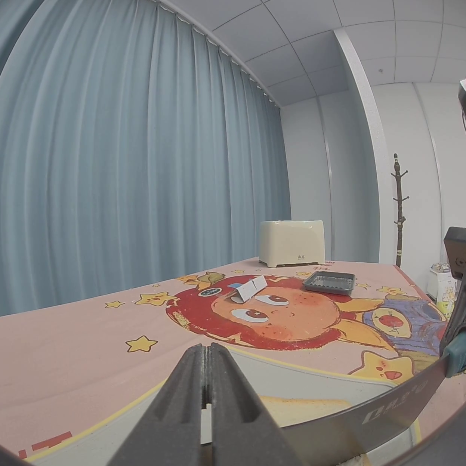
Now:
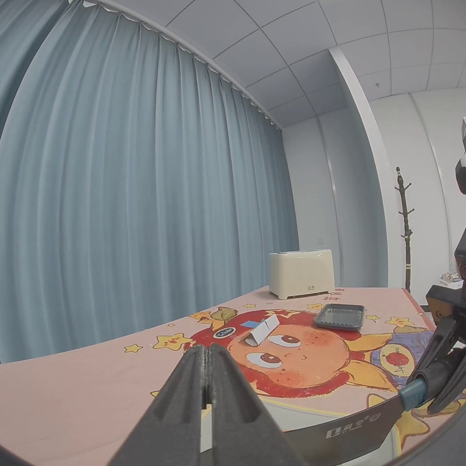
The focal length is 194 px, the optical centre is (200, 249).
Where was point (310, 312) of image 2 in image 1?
[299, 278]
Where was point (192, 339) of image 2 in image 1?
[176, 296]
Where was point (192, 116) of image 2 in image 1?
[188, 86]
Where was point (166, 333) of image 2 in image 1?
[150, 292]
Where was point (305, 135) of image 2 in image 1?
[304, 115]
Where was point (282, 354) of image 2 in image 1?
[268, 311]
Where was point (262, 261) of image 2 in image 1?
[253, 237]
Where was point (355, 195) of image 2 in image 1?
[350, 178]
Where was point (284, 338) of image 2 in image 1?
[271, 297]
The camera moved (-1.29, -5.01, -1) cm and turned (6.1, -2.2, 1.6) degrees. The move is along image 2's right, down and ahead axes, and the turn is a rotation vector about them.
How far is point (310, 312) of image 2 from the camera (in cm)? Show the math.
Same point in image 1: (299, 278)
Lens distortion: too large to triangulate
Estimated depth ≈ 46.4 cm
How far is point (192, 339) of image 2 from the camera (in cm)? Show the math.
Same point in image 1: (176, 296)
Lens distortion: too large to triangulate
Estimated depth ≈ 39.0 cm
